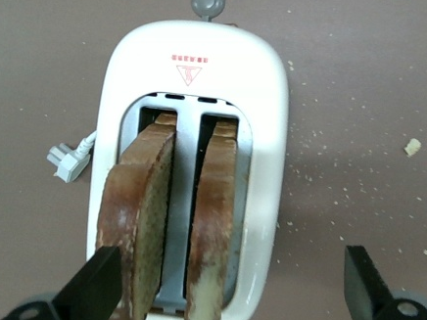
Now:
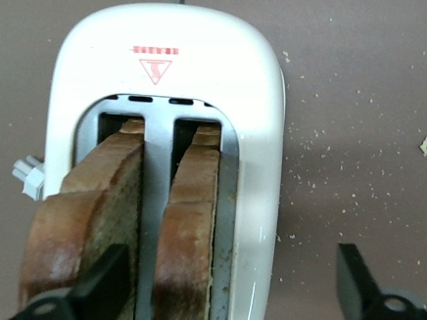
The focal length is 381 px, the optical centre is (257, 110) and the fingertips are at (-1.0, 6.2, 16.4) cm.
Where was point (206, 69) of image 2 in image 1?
[229, 75]
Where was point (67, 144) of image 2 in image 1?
[115, 130]
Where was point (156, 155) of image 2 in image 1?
[185, 142]
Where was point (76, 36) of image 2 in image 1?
[126, 45]
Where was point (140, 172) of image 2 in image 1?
[172, 155]
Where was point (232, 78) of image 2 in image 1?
[249, 83]
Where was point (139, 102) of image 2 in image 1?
[174, 99]
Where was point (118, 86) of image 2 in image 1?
[157, 86]
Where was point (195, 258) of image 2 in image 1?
[223, 213]
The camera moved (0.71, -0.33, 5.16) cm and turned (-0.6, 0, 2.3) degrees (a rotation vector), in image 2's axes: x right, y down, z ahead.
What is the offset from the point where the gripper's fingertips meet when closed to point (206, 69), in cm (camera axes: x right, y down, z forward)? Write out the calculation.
In image 1: (229, 75)
Lens distortion: small
Corrected for the turn = (229, 75) rotated by (0.6, 0, -2.3) degrees = (228, 72)
Shift in x = 228 - 206 = 22 px
Pixels from centre = 228 - 257 = -29 px
Depth = (focal length * move right - pixels from centre * move ahead) / shift = (381 * 0.71 - (-29) * 5.16) / 22 = (270.51 - (-149.64)) / 22 = 420.15 / 22 = 19.1 cm
Right of the camera = (x - centre x) * depth / focal length = (206 - 257) * 19.1 / 381 = -2.6 cm
Down from the camera = (y - centre y) * depth / focal length = (69 - 110) * 19.1 / 381 = -2.1 cm
Offset = (right, down, depth) - fingertips = (-2.6, -2.1, 19.1) - (-1.0, 6.2, 16.4) = (-1.6, -8.3, 2.7) cm
Between the fingers? no
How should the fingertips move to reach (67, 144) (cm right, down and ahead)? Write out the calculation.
In image 1: (115, 130)
Lens distortion: small
Corrected for the turn = (115, 130) rotated by (0.6, 0, -2.3) degrees = (116, 132)
Shift in x = 116 - 67 = 49 px
Pixels from centre = 116 - 257 = -141 px
Depth = (focal length * move right - pixels from centre * move ahead) / shift = (381 * 0.71 - (-141) * 5.16) / 49 = (270.51 - (-727.56)) / 49 = 998.07 / 49 = 20.4 cm
Right of the camera = (x - centre x) * depth / focal length = (67 - 257) * 20.4 / 381 = -10.2 cm
Down from the camera = (y - centre y) * depth / focal length = (144 - 110) * 20.4 / 381 = 1.8 cm
Offset = (right, down, depth) - fingertips = (-10.2, 1.8, 20.4) - (-1.0, 6.2, 16.4) = (-9.2, -4.4, 4.0) cm
Between the fingers? no
